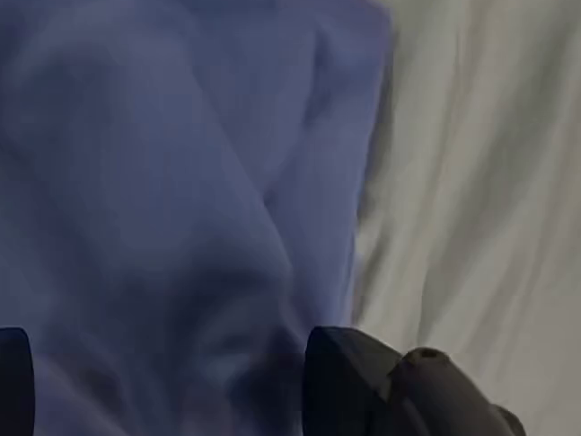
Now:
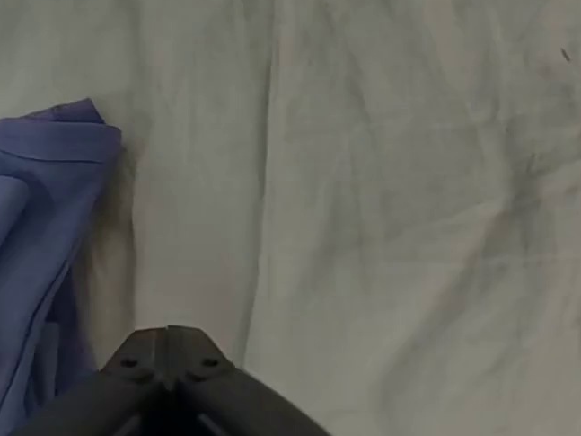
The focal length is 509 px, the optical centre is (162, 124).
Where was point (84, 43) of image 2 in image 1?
out of view
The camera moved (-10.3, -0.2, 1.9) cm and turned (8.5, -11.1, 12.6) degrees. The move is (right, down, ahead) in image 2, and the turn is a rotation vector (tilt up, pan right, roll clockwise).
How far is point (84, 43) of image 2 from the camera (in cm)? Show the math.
In image 1: out of view, so can't triangulate
Depth by eye ≈ 25.6 cm
